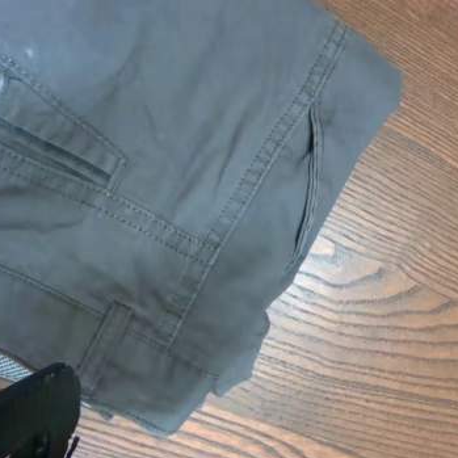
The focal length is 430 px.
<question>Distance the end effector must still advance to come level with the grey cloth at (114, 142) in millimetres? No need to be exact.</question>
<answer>141</answer>
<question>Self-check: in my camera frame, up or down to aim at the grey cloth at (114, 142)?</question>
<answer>up</answer>
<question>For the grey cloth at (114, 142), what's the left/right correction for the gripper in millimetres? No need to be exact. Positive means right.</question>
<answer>-84</answer>
